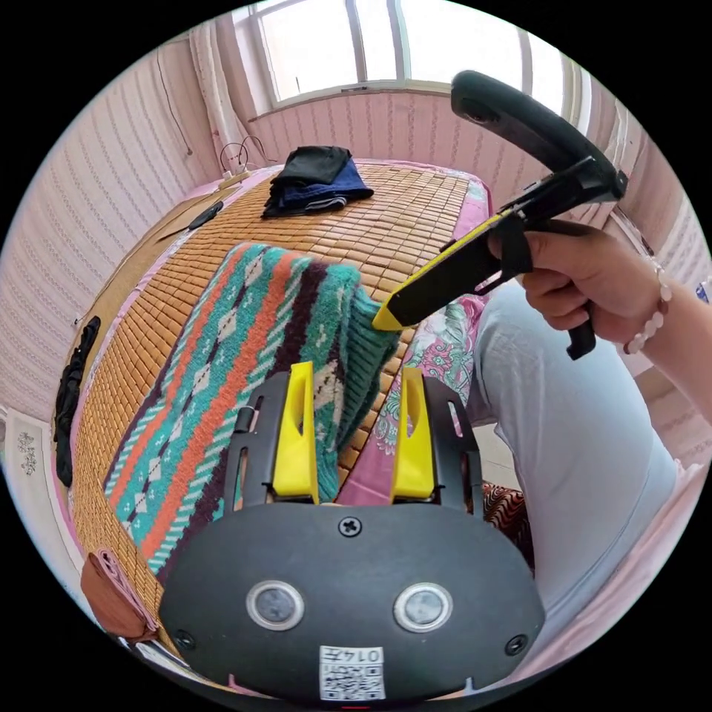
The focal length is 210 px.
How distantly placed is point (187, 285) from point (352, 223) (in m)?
0.53

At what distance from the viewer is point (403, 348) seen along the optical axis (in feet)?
0.99

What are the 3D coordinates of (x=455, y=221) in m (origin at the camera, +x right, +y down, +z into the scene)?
(0.278, -0.403, 0.478)

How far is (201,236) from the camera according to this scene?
616 mm

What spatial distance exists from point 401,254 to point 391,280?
0.09 metres

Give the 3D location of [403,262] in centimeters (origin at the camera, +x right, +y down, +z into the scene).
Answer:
(9.6, -21.6, 41.3)

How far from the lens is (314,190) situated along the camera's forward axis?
529mm

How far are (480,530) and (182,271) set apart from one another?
883mm

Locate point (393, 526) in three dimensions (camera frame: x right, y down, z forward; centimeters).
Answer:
(0.9, 4.4, 4.5)

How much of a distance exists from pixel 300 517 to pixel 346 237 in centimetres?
54.9

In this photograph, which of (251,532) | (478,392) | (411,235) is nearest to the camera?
(251,532)

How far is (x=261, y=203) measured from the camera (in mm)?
648

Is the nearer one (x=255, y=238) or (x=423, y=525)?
(x=423, y=525)

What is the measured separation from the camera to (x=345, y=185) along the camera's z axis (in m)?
0.55

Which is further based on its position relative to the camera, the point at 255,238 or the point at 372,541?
the point at 255,238

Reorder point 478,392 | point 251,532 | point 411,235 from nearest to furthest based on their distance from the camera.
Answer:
point 251,532 → point 478,392 → point 411,235

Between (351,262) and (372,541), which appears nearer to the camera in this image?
(372,541)

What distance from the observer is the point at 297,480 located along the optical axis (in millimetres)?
63

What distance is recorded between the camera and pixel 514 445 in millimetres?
245

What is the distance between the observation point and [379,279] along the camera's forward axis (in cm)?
39.6

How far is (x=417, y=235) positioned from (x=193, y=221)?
3.596 feet

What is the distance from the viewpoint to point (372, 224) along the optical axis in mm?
484

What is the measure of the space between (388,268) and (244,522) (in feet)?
1.47
